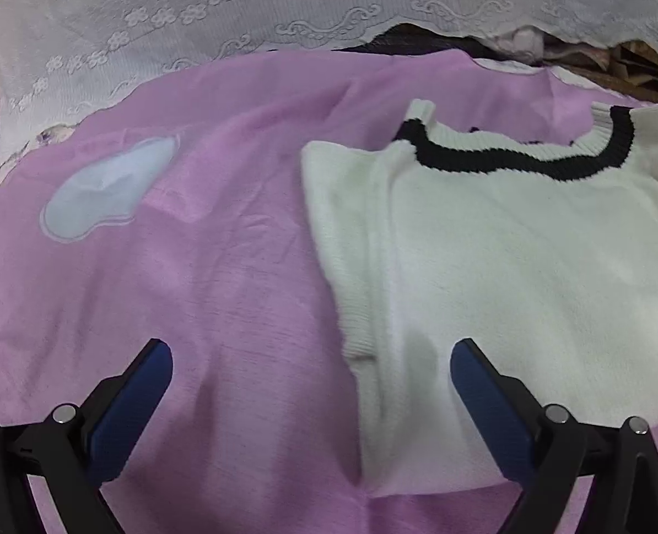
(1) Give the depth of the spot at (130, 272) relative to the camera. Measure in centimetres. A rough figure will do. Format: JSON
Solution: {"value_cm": 18}
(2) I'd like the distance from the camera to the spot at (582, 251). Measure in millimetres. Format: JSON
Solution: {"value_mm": 159}
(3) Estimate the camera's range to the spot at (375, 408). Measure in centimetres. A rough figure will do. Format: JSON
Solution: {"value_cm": 12}
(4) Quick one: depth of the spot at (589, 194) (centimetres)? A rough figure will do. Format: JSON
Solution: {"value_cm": 19}
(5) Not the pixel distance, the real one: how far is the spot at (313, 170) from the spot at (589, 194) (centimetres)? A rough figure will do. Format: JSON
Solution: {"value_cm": 21}
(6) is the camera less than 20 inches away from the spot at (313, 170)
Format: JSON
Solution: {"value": true}
